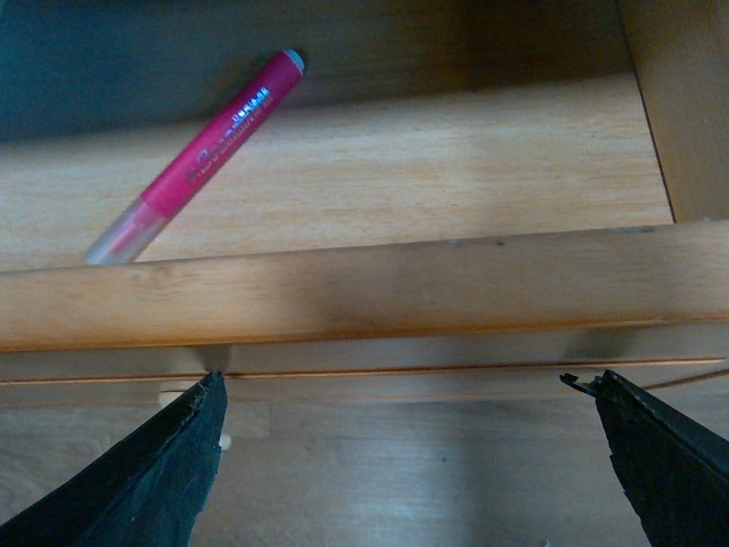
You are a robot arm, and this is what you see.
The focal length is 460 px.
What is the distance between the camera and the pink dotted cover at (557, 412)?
not in frame

Could you check which is nearer to the camera, the spot at (455, 425) or the pink marker?
the pink marker

Point to the open drawer.
(342, 298)

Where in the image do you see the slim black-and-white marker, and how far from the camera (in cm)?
can't see any slim black-and-white marker

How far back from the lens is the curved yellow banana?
not in view

